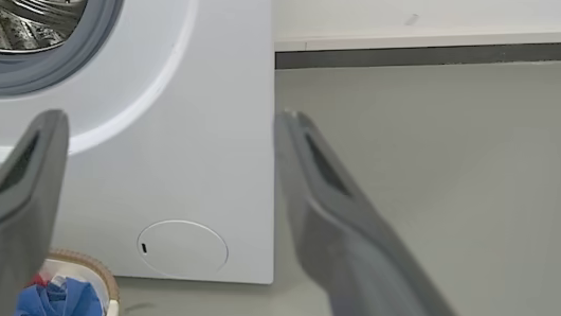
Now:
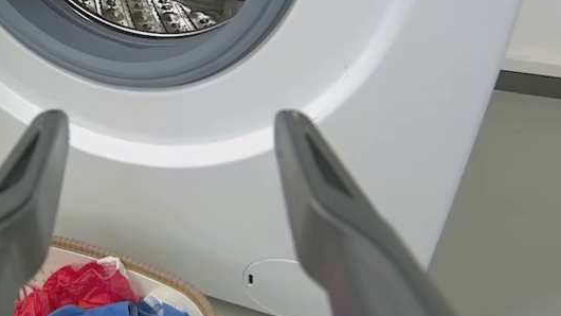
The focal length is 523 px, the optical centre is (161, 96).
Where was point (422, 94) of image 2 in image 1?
[229, 55]
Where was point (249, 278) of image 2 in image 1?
[142, 247]
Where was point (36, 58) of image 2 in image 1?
out of view
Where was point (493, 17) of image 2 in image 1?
out of view
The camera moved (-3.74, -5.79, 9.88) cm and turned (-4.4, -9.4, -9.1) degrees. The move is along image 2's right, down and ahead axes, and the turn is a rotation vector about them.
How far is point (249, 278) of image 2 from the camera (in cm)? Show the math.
Same point in image 1: (142, 247)
Lens distortion: small
Corrected for the turn = (142, 247) rotated by (4.4, 9.4, 9.1) degrees = (207, 207)
Shift in y = 207 - 278 = -71 px
Pixels from centre = 207 - 96 = 111 px
Depth = (focal length × move down - pixels from centre × move ahead) / shift = (523 × (-5.79) - 111 × 9.88) / (-71) = (-3028.17 - 1096.68) / (-71) = -4124.85 / (-71) = 58.1 cm
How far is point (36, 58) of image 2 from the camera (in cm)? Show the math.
Same point in image 1: out of view, so can't triangulate
Depth ≈ 53.8 cm
